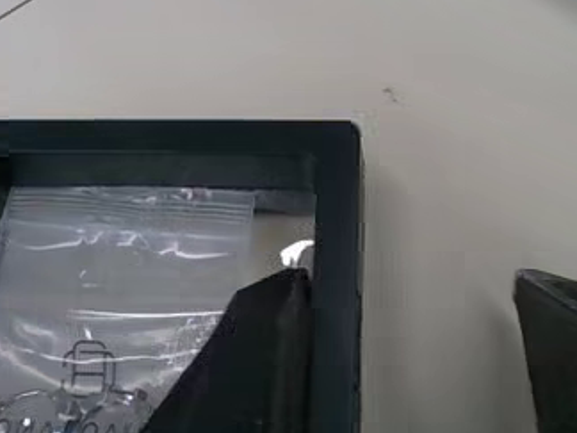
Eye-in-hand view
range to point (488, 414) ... 0.10 m
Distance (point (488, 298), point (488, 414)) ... 0.02 m
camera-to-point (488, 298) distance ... 0.11 m
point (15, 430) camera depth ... 0.10 m
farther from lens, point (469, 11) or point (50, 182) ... Point (469, 11)
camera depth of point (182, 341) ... 0.10 m
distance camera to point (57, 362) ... 0.10 m
